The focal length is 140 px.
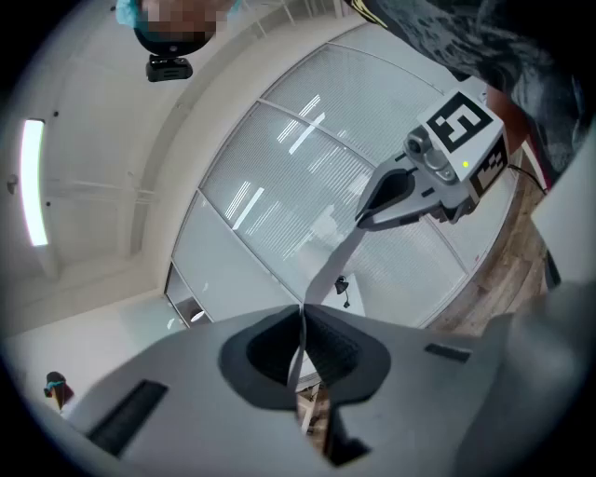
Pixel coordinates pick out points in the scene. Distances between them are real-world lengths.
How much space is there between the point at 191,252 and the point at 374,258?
172.5 cm

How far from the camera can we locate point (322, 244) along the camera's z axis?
93.2 cm

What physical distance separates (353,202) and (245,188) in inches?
32.10

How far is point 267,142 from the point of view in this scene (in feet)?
3.115

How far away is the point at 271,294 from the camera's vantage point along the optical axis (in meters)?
1.084

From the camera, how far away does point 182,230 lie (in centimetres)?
131.1

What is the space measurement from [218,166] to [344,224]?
3.921 feet

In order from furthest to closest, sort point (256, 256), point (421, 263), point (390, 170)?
point (256, 256)
point (421, 263)
point (390, 170)

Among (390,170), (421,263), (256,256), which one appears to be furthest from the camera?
(256,256)

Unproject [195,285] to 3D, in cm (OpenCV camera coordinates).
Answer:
(-121.6, 54.8, 133.3)

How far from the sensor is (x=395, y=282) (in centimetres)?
80.5

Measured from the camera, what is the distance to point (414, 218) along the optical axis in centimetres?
13.0

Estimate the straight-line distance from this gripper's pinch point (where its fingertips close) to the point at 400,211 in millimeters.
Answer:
131

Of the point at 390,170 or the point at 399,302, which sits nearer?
the point at 390,170

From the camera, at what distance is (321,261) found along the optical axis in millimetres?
948

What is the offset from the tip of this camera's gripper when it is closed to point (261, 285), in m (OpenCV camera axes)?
(-0.341, 0.342, 0.988)

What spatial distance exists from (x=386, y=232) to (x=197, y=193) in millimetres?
1664

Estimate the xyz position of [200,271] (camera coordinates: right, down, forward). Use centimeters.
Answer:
(-106.8, 36.0, 127.9)

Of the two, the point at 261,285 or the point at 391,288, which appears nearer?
the point at 391,288

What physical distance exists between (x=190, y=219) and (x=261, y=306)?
1153mm

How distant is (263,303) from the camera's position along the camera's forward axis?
1.115 m

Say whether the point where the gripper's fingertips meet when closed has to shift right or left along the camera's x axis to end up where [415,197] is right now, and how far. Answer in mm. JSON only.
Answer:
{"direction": "right", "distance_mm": 114}

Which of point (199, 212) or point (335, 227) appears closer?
point (335, 227)

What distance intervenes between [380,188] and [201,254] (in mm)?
1577

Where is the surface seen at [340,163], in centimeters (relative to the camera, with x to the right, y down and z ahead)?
(25.3, -48.7, 84.2)

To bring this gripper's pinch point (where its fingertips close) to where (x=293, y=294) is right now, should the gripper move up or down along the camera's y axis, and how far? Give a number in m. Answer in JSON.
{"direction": "down", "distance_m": 0.374}

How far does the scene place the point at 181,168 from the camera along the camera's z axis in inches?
45.76
